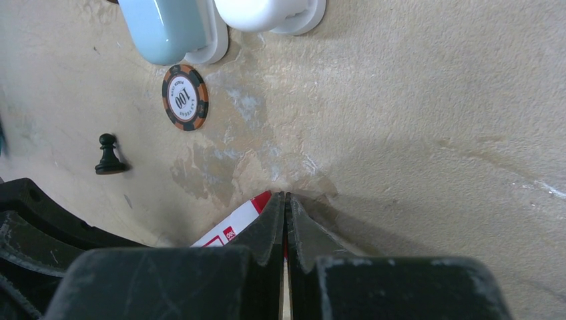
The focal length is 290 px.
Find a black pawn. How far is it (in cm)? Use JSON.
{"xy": [111, 167], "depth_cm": 22.6}
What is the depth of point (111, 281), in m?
0.033
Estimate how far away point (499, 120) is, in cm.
9.5
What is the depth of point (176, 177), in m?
0.203
